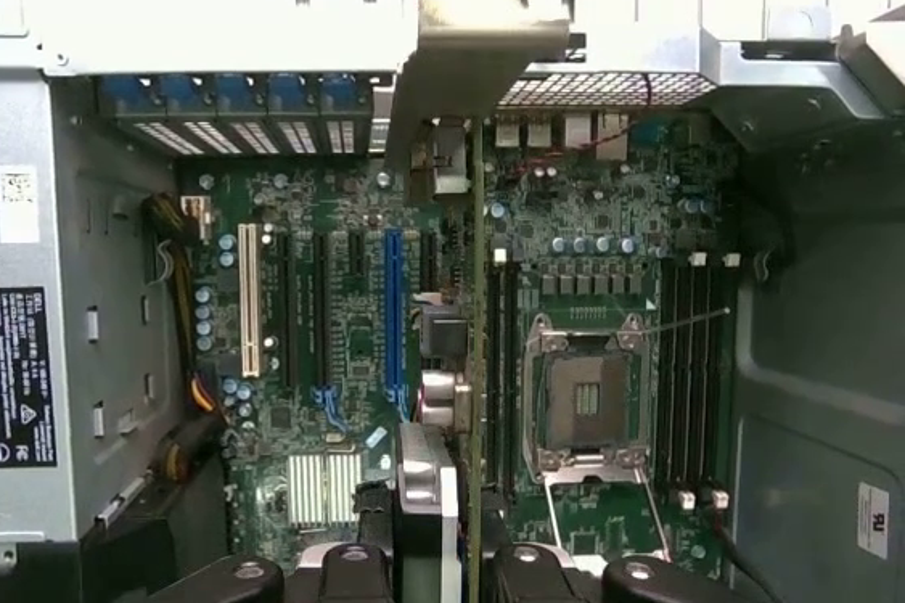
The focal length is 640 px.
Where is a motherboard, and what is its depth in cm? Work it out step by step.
Pixel: (328, 270)
Edges: (196, 335), (730, 347)
Size in pixels = √((730 − 196)² + (347 − 335)²) = 534 px
Real size ≈ 31.7 cm
Distance = focal length × real size ÷ size in pixels = 640 × 31.7 ÷ 534 = 38.0 cm
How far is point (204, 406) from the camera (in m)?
0.330
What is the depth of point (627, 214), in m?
0.370
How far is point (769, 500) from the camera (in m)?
0.353
